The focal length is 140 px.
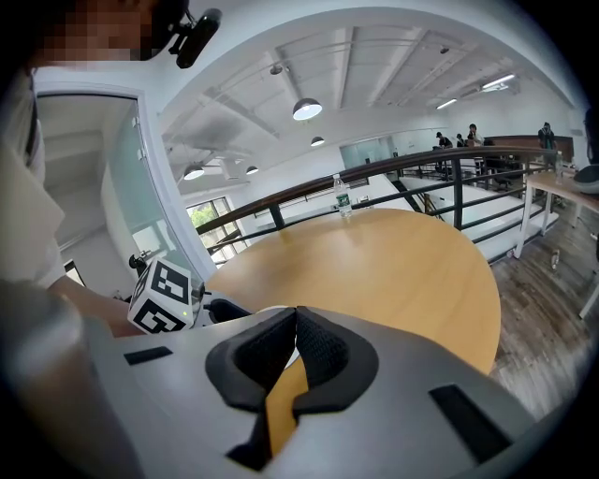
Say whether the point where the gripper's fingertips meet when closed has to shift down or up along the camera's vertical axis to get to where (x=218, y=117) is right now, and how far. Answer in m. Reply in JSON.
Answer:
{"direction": "up", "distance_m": 3.321}

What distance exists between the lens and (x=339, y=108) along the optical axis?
181.54 inches

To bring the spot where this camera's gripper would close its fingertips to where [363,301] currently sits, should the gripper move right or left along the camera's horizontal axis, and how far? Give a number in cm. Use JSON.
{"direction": "right", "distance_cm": 13.6}

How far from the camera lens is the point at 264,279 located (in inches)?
17.87

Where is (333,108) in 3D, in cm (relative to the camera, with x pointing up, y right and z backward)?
(523.3, 141.8, -460.1)

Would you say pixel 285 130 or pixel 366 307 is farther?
pixel 285 130

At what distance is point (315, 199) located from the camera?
6.123 metres

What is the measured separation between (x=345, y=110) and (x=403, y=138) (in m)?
2.951

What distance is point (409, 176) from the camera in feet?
16.686

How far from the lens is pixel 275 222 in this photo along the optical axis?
3.432 ft

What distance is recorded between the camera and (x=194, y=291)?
172mm

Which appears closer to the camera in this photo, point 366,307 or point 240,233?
point 366,307

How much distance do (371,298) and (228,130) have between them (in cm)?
555.3

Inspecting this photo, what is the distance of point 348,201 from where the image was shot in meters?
0.700

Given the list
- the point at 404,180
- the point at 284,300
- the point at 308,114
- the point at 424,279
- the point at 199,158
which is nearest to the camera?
the point at 424,279

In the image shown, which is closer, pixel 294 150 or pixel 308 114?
pixel 308 114

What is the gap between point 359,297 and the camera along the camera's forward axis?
0.269m

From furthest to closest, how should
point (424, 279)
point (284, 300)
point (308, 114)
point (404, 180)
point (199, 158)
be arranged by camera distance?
1. point (404, 180)
2. point (199, 158)
3. point (308, 114)
4. point (284, 300)
5. point (424, 279)

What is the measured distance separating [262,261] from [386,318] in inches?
19.61

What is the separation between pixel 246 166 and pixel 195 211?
10.435 feet

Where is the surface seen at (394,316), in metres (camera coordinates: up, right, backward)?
(-0.142, 0.166, -0.199)

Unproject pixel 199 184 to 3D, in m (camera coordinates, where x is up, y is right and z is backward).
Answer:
(1.829, -3.585, -4.324)

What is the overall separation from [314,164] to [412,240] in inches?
263.15

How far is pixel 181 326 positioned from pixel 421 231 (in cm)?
60.9

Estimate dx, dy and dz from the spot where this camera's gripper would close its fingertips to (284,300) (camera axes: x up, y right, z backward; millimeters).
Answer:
(-110, -29, -226)

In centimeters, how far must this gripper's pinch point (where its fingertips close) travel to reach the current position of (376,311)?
21.0

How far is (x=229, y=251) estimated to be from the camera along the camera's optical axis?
5589 mm
